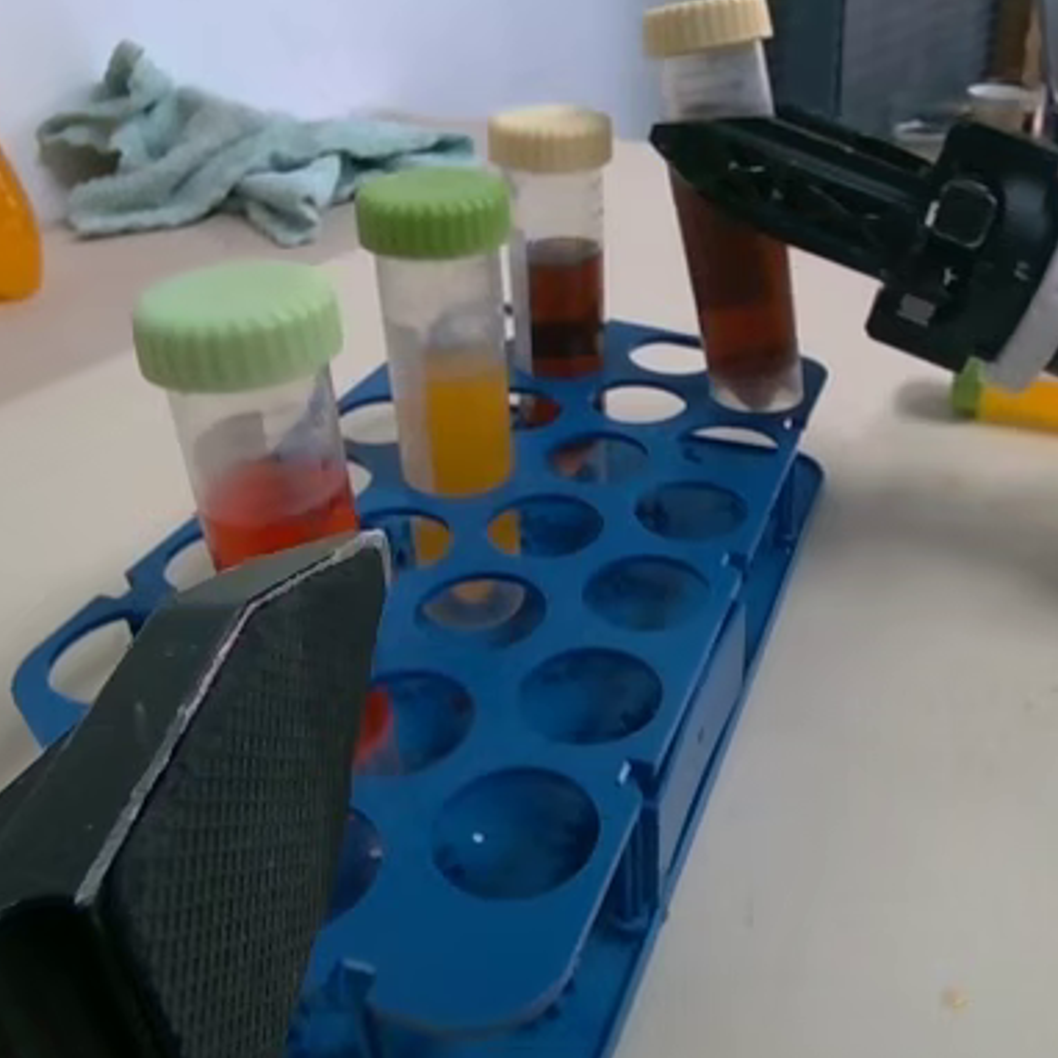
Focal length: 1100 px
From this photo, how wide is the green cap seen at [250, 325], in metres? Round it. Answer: I'd estimate 0.03m.
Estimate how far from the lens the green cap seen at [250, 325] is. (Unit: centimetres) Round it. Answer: Close to 18cm.
